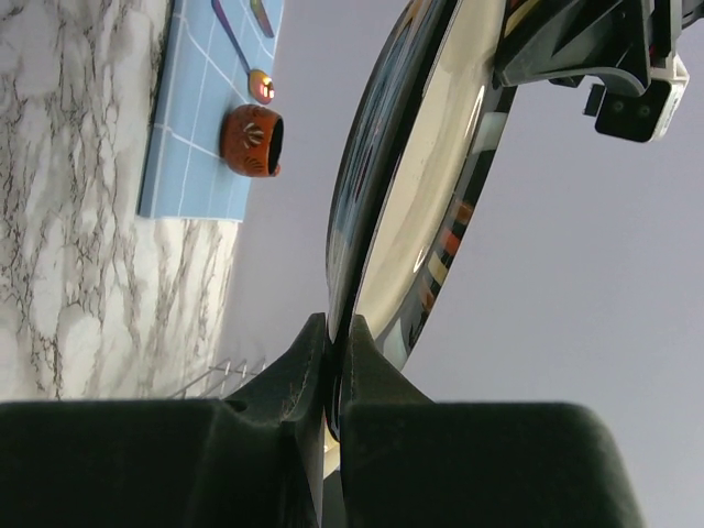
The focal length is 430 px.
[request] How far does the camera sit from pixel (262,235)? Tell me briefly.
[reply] 683 mm, roughly.
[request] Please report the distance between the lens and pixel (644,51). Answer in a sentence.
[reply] Its depth is about 244 mm.
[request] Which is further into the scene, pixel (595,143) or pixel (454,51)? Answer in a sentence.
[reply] It's pixel (595,143).
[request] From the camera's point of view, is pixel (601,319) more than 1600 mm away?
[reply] Nope
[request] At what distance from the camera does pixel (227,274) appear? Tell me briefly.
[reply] Approximately 656 mm.
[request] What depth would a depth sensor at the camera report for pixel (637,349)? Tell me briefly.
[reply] Approximately 667 mm.
